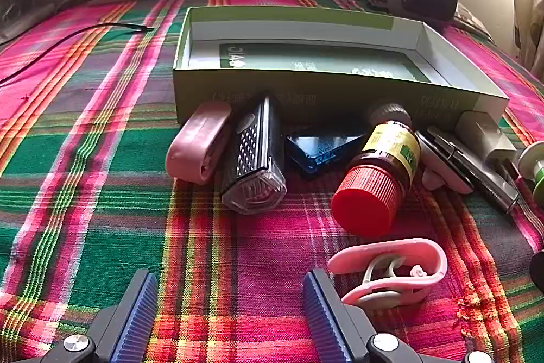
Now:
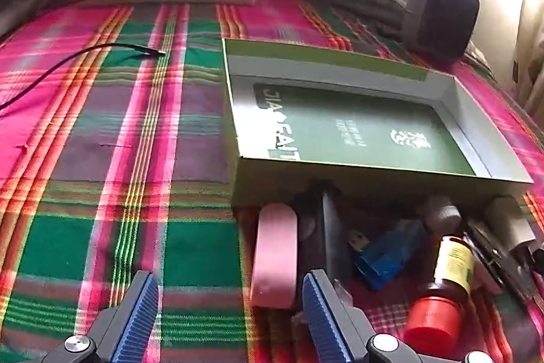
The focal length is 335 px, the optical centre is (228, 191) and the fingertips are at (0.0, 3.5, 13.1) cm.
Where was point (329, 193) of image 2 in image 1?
[269, 100]
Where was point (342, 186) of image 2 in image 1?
[286, 96]
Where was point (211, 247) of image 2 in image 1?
[157, 145]
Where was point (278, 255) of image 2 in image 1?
[198, 133]
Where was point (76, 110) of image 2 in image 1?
[72, 71]
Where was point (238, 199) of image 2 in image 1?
[180, 107]
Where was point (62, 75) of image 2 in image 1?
[65, 51]
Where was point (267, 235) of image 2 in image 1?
[194, 121]
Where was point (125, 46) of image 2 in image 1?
[120, 25]
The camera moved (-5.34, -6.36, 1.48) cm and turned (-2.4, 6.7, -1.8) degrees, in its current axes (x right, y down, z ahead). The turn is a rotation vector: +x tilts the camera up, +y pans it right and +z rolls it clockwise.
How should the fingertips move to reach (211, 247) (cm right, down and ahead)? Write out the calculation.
Same point in image 1: (157, 145)
Lens distortion: small
Corrected for the turn = (157, 145) rotated by (2.4, -6.7, 1.8) degrees = (116, 126)
Parallax in y = 126 - 247 = -121 px
Pixels from centre = 126 - 191 = -65 px
Depth = (focal length · move down - pixels from centre · move ahead) / parallax = (335 · (-6.36) - (-65) · 1.48) / (-121) = (-2130.6 - (-96.2)) / (-121) = -2034.4 / (-121) = 16.8 cm
Right of the camera = (x - centre x) · depth / focal length = (211 - 228) · 16.8 / 335 = -0.9 cm
Down from the camera = (y - centre y) · depth / focal length = (247 - 191) · 16.8 / 335 = 2.8 cm
Offset = (right, down, depth) - fingertips = (-0.9, 2.8, 16.8) - (0.0, 3.5, 13.1) = (-0.9, -0.7, 3.7) cm
Is that point where the fingertips would close? no
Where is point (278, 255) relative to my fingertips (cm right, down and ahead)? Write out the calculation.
Same point in image 1: (198, 133)
Lens distortion: small
Corrected for the turn = (198, 133) rotated by (2.4, -6.7, 1.8) degrees = (160, 116)
Parallax in y = 116 - 255 = -139 px
Pixels from centre = 116 - 191 = -75 px
Depth = (focal length · move down - pixels from centre · move ahead) / parallax = (335 · (-6.36) - (-75) · 1.48) / (-139) = (-2130.6 - (-111)) / (-139) = -2019.6 / (-139) = 14.5 cm
Right of the camera = (x - centre x) · depth / focal length = (278 - 228) · 14.5 / 335 = 2.2 cm
Down from the camera = (y - centre y) · depth / focal length = (255 - 191) · 14.5 / 335 = 2.8 cm
Offset = (right, down, depth) - fingertips = (2.2, 2.8, 14.5) - (0.0, 3.5, 13.1) = (2.2, -0.7, 1.4) cm
Is that point where the fingertips would close? no
